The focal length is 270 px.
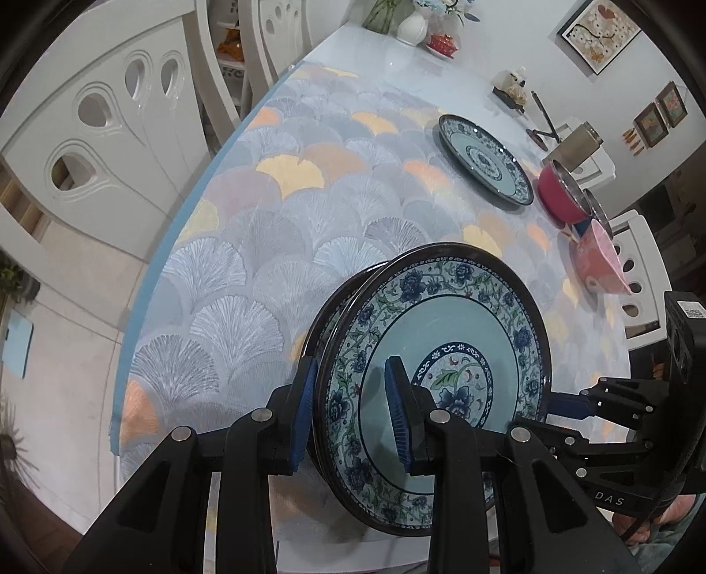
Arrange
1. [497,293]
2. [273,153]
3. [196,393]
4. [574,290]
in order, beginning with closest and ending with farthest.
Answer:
[196,393], [497,293], [273,153], [574,290]

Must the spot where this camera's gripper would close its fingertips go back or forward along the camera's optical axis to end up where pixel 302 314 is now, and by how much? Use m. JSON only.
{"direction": "forward", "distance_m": 0.026}

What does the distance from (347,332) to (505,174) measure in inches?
14.25

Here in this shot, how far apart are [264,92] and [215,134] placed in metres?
0.14

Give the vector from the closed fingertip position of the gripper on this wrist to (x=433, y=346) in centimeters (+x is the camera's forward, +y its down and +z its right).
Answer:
(1.7, -0.5, 4.8)

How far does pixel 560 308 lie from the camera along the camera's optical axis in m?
0.26

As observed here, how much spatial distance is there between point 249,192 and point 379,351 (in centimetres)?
13.8

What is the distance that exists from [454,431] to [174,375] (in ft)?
0.44

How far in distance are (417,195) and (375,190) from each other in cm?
4.3

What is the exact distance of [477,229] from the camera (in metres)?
0.24

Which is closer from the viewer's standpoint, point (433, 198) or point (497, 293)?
point (497, 293)

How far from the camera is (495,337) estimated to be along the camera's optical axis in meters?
0.16

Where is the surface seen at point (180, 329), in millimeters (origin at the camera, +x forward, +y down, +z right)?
(129, 19, -94)

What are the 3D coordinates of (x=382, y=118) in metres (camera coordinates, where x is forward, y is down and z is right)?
(0.267, -0.205, 0.038)

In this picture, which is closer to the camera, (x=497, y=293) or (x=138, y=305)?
(x=138, y=305)

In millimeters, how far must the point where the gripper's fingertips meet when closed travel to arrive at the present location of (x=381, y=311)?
31

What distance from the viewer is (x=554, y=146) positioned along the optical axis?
608 mm

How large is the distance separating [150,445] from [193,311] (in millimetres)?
83

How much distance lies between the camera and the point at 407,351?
5.55 inches

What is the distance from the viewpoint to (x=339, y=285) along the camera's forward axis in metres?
0.17

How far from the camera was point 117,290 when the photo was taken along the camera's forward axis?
0.640ft

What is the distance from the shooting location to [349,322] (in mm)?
123

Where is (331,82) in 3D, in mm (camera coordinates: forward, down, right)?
(272, -275, -24)

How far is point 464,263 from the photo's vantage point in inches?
6.11

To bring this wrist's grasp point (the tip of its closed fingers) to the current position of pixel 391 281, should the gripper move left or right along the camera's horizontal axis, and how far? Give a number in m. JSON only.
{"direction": "right", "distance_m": 0.022}

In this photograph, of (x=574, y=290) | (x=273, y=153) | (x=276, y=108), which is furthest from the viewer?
(x=574, y=290)

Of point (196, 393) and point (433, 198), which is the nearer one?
point (196, 393)
